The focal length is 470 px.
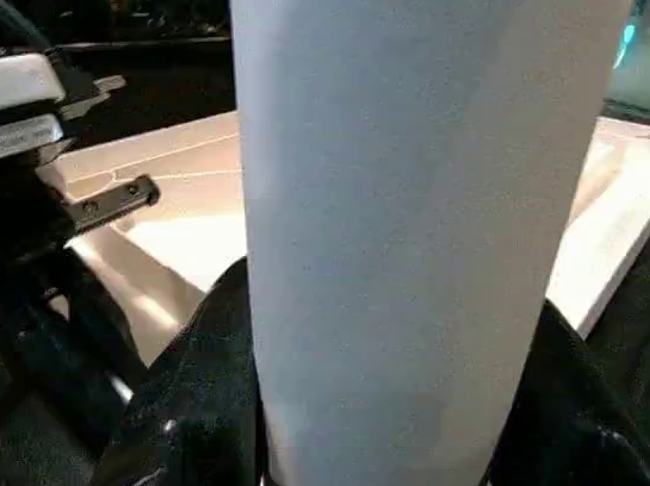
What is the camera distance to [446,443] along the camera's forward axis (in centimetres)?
6.5

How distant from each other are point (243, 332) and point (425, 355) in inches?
1.14

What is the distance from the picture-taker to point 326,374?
0.198ft

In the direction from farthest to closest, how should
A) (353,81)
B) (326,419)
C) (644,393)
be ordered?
(644,393) > (326,419) > (353,81)

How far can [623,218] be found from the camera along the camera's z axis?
0.303 meters

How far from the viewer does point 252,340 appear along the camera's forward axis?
2.82 inches

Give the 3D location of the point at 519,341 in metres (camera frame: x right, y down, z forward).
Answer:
(0.026, 0.013, 0.062)

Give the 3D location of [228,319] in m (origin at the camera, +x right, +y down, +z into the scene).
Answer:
(-0.015, 0.012, 0.075)

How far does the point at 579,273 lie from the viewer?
0.832 feet

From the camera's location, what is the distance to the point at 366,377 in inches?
2.32

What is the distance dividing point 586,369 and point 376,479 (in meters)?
0.034

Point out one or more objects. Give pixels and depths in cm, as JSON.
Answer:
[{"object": "tube", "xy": [426, 189], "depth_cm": 4.7}]

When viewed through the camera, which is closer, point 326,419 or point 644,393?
point 326,419

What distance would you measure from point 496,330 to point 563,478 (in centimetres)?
2.4

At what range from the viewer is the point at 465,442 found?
6.7 centimetres

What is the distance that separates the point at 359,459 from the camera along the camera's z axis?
2.59 inches

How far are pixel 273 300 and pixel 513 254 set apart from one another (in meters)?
0.029
